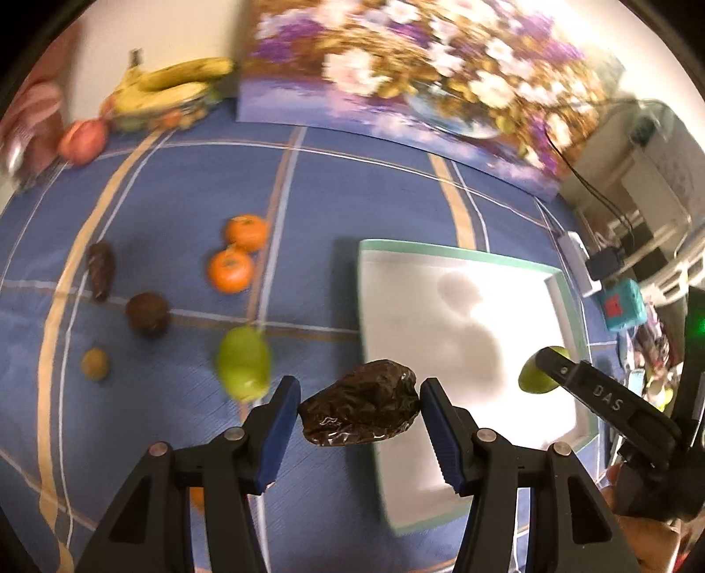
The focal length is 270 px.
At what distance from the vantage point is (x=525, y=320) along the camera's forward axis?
27.1cm

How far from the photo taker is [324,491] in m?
0.162

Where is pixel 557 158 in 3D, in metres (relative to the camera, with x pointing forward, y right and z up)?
(0.334, 0.367, 0.278)

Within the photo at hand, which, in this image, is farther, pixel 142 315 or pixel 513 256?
pixel 513 256

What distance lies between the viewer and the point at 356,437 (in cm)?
10.7

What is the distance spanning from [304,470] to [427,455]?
0.096 metres

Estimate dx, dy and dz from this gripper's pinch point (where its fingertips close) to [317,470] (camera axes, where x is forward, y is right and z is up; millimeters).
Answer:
(37, -28, -79)

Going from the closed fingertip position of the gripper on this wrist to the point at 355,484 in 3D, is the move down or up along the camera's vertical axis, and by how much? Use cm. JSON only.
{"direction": "down", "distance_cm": 9.3}

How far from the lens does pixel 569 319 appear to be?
0.910 feet

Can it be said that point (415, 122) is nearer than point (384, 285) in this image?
No

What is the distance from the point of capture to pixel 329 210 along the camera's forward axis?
0.256 meters

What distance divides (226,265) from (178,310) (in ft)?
0.189

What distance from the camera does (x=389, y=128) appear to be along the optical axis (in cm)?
32.5

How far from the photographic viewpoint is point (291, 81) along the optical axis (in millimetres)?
255

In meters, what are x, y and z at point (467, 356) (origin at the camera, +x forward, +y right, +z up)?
(0.232, 0.102, -0.043)

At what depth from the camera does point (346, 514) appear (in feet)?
0.517

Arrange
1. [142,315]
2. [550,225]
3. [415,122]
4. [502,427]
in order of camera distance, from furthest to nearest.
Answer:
[550,225] > [415,122] > [502,427] > [142,315]

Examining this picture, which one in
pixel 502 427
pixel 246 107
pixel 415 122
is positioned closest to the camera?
pixel 502 427

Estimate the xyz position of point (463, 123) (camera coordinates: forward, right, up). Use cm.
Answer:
(31.2, 16.0, 27.9)

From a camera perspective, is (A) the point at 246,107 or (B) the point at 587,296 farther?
(B) the point at 587,296

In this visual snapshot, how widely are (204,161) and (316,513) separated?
36.5 centimetres

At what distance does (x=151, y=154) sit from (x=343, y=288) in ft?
1.042

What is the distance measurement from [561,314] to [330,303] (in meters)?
0.305

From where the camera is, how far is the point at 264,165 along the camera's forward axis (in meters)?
0.262

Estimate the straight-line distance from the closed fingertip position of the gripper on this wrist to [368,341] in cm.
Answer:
8.4

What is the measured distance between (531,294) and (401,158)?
0.824 feet

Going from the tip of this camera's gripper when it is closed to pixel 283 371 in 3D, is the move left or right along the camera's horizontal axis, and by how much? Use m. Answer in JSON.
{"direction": "left", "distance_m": 0.053}
